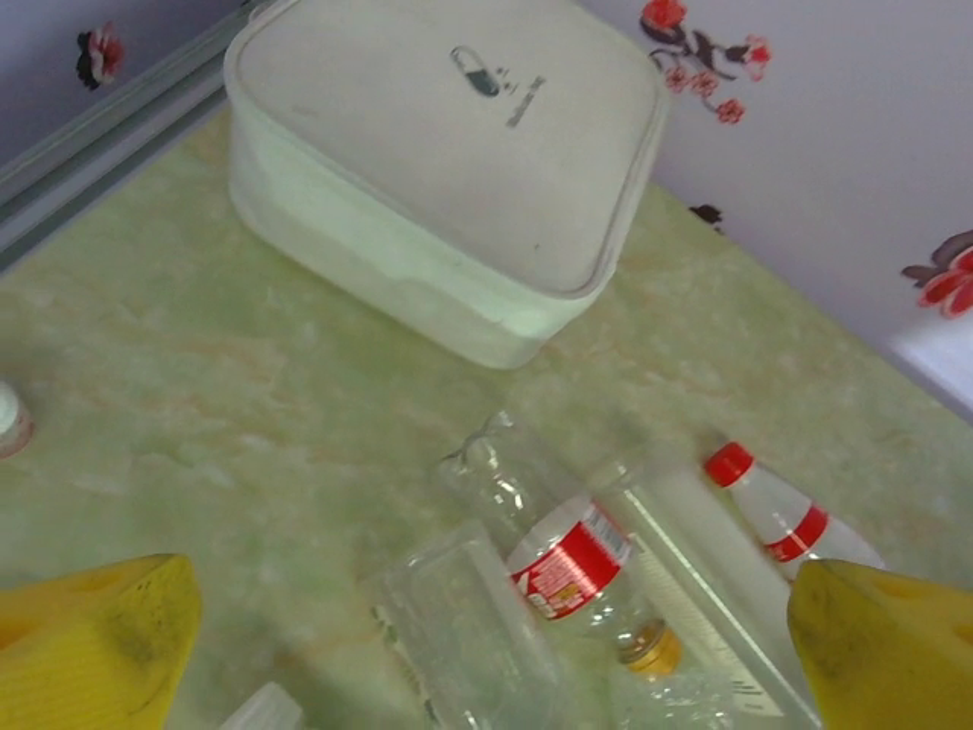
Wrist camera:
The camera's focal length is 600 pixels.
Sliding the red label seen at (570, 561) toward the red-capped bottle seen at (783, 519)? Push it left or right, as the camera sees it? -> right
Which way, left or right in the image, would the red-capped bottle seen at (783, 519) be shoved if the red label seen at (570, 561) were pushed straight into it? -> right
